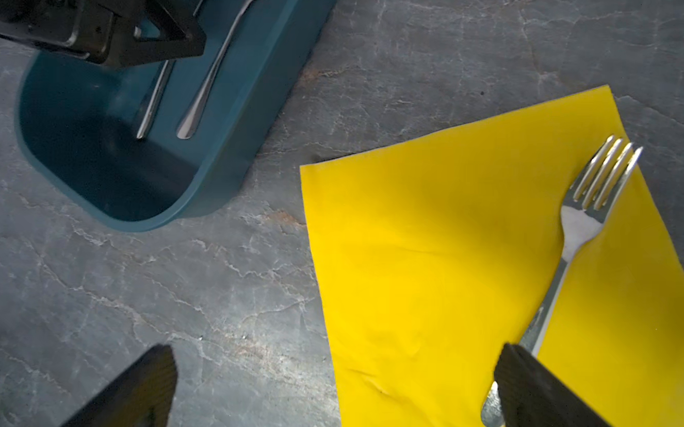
range to the teal tub @ (x=305, y=45): 227 mm
the yellow paper napkin @ (x=423, y=269) → the silver fork @ (x=585, y=232) length: 91 mm
spatial distance the teal tub @ (x=305, y=45) to the spot at (x=164, y=286): 195 mm
depth reading for the silver fork @ (x=585, y=232): 202 mm
the spot at (x=98, y=261) depth value: 281 mm
true distance the spot at (x=585, y=103) to the spot at (x=641, y=89): 31 mm
the spot at (x=164, y=286) camera distance: 266 mm
the yellow paper napkin @ (x=423, y=269) range from camera: 223 mm
